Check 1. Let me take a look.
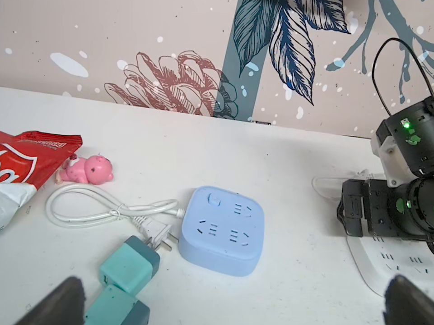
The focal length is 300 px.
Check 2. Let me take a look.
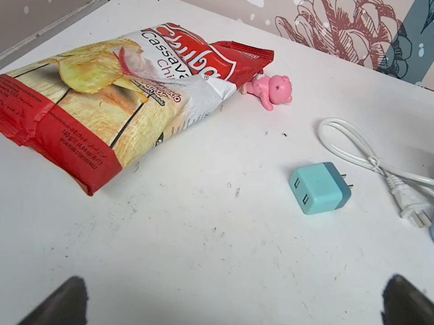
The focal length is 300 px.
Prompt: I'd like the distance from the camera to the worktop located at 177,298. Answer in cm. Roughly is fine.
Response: 23

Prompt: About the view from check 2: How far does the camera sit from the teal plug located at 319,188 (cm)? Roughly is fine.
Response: 29

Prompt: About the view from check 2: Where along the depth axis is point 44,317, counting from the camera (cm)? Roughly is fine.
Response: 8

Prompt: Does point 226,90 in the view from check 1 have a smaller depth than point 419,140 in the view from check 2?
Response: nope

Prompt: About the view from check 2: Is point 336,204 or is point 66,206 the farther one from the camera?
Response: point 336,204

